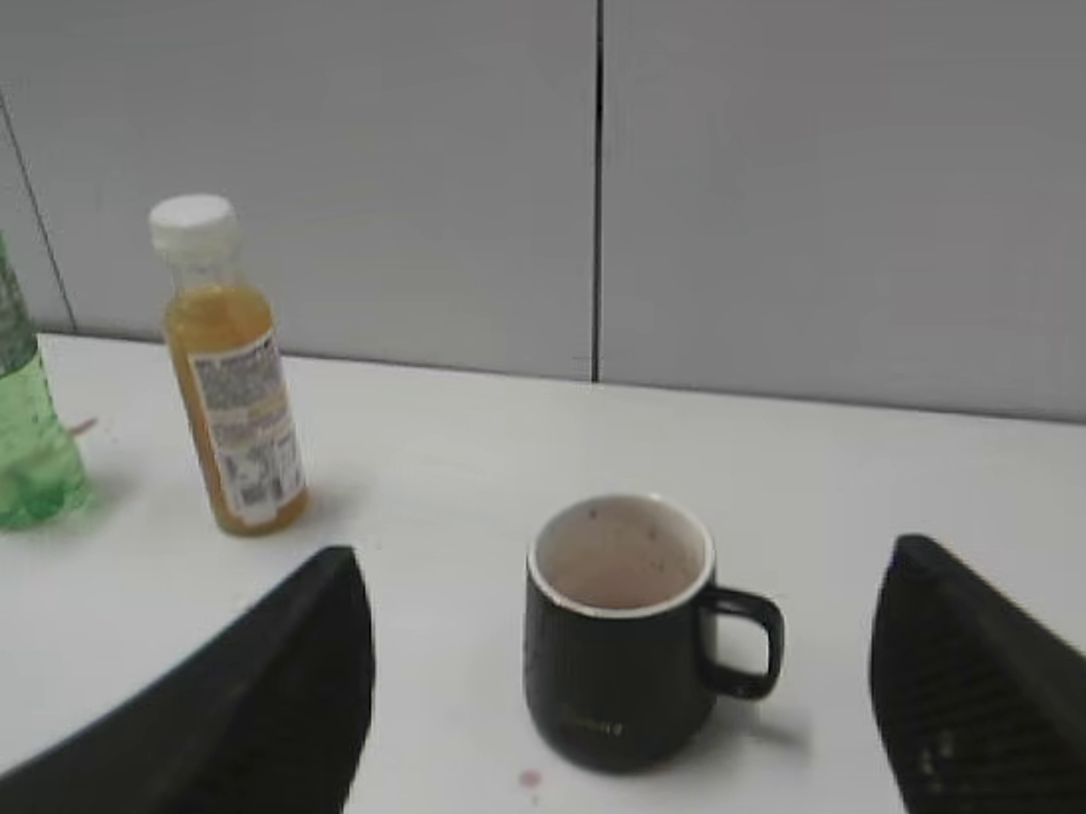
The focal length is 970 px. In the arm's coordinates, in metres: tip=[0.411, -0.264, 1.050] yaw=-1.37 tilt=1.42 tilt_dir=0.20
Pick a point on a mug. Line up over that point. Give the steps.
Mug: pixel (620, 658)
Where the gripper would land: below the image
Error right in the image ~ -0.007 m
Error up in the image ~ 0.183 m
Image right, in the arm's axes = (cos(yaw), sin(yaw)) = (cos(-1.37), sin(-1.37)) = (0.199, -0.980)
Image up, in the arm's axes = (-sin(yaw), cos(yaw)) = (0.980, 0.199)
Move = error right * image right + error up * image up = -0.007 * (0.199, -0.980) + 0.183 * (0.980, 0.199) = (0.178, 0.043) m
New position = tip + move = (0.411, -0.264) + (0.178, 0.043) = (0.589, -0.221) m
Length of the move = sqrt(0.178**2 + 0.043**2) = 0.183 m
Lined up to begin with (within 0.02 m)? 0.183 >= 0.02, so no
